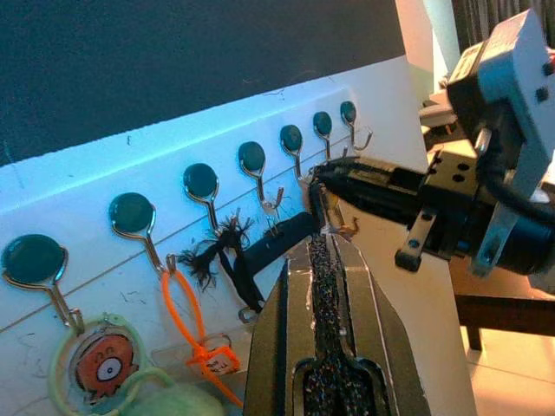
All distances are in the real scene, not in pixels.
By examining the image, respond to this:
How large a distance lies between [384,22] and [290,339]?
14.04 inches

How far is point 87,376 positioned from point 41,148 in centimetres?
9.0

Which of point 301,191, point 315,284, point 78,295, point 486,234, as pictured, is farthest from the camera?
point 301,191

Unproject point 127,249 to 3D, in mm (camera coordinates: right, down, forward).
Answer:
(-66, 19, 153)

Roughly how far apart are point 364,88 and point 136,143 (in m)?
0.214

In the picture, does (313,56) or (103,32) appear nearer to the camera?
(103,32)

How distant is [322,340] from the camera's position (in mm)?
69

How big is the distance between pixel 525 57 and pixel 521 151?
3.9 cm

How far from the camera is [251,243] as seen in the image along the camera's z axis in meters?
0.204

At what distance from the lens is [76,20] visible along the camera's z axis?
14.3cm

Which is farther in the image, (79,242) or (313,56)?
(313,56)

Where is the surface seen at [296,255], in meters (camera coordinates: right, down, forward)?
(0.004, 0.013, 0.095)

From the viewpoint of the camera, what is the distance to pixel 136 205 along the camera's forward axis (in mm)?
157

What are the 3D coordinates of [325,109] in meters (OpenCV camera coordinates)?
(0.033, -0.070, 0.260)

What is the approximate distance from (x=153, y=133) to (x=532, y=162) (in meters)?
0.171

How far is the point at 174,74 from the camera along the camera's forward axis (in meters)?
0.175

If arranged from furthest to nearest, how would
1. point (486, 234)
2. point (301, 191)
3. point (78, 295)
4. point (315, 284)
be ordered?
point (301, 191) > point (486, 234) > point (78, 295) > point (315, 284)

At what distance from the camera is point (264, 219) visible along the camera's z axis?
0.212 meters

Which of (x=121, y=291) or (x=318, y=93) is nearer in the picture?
(x=121, y=291)

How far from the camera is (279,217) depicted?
221mm

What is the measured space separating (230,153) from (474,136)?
122 millimetres

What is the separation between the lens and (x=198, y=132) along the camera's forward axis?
183mm

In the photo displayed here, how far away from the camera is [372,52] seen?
0.323m
